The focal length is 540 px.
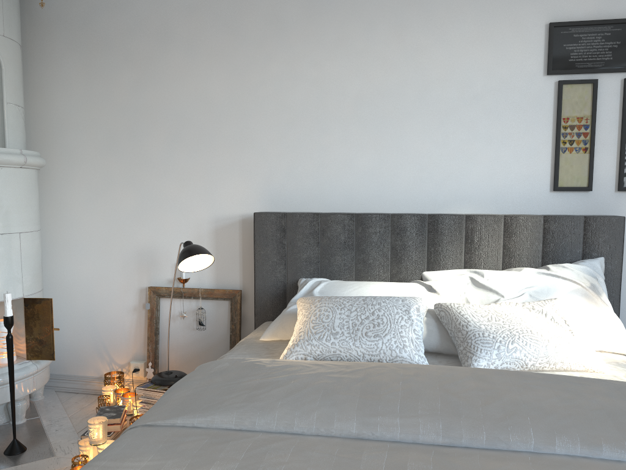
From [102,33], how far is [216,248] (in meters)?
1.31

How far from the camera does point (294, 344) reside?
194cm

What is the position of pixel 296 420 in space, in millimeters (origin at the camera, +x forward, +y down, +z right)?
(1365, 442, -42)

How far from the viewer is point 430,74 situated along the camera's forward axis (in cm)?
260

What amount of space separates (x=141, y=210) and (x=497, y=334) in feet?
6.49

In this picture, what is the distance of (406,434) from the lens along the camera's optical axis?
1307mm

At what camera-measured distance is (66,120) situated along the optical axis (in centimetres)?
300

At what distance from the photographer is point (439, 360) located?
6.58ft

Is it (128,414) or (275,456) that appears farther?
(128,414)

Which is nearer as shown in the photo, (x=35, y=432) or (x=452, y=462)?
(x=452, y=462)

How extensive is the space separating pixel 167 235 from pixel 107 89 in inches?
33.5

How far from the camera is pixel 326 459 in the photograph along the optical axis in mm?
1200

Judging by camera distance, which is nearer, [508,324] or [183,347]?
[508,324]

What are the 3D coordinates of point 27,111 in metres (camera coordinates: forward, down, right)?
(3.04, -0.75, -1.60)

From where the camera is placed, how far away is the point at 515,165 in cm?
257

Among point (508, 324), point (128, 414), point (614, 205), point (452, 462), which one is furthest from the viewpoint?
point (128, 414)

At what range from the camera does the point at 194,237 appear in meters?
2.92

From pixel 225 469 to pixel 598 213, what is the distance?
212 centimetres

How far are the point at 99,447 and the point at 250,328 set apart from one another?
93 cm

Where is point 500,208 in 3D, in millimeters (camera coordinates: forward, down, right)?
(2595, -175, 900)

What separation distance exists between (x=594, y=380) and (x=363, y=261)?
1.17 metres

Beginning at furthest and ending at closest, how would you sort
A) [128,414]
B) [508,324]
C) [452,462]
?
[128,414] > [508,324] > [452,462]

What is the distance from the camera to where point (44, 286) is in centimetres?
312
